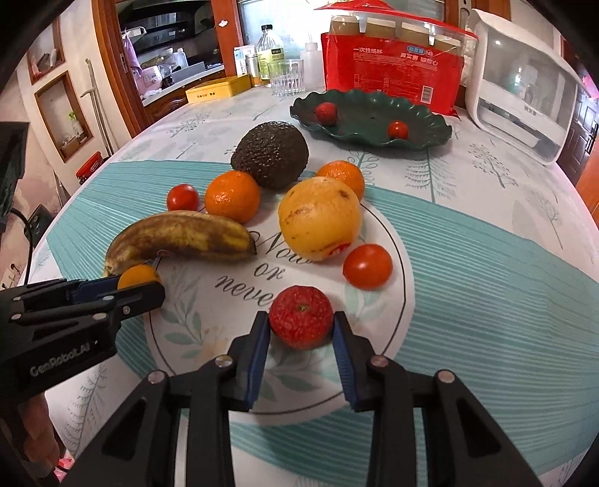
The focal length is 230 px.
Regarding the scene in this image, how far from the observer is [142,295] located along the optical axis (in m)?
0.118

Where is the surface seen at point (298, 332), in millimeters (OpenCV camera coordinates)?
(-1, 35, 105)

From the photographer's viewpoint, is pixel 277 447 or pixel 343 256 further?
pixel 343 256

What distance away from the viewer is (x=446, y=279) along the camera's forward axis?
13.9 centimetres

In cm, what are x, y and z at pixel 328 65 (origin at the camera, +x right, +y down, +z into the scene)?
(5.7, -39.5, 34.6)

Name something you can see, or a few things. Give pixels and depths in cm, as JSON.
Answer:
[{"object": "avocado", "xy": [270, 154], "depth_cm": 16.7}, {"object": "green dish", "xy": [370, 120], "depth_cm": 28.5}, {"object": "bumpy red fruit", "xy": [301, 316], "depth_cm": 10.6}, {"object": "tomato", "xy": [367, 266], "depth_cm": 12.7}, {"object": "large yellow-orange fruit", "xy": [319, 219], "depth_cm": 12.1}]

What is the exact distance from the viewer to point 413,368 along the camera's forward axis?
4.30 inches

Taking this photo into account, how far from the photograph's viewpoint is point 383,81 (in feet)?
1.085

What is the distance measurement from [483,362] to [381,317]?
82 mm

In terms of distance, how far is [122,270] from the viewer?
0.149 meters

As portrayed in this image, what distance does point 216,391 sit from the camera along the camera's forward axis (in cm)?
6.1

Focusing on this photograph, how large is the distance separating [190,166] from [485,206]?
13.94 inches

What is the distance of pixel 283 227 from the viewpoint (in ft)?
0.435

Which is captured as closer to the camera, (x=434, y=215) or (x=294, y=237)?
(x=294, y=237)

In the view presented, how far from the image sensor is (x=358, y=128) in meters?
0.269

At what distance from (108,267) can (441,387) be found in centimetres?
23.5

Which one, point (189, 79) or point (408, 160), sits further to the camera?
point (189, 79)

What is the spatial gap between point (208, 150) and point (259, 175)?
6.31 inches
